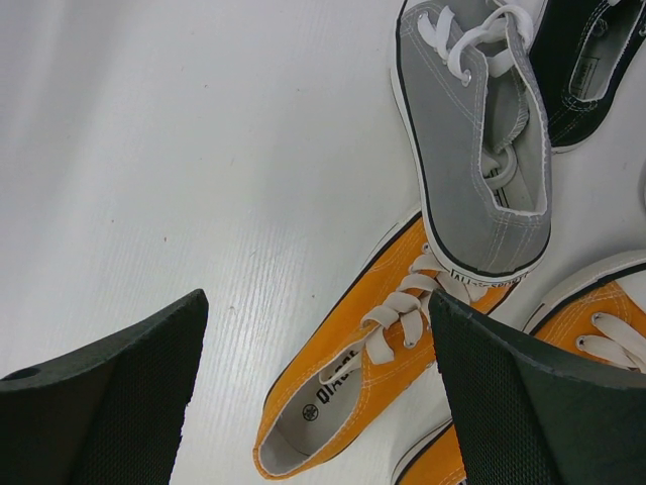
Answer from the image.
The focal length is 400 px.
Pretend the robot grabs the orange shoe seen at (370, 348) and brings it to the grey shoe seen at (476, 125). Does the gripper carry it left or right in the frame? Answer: right
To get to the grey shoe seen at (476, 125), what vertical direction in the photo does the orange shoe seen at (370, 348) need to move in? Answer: up
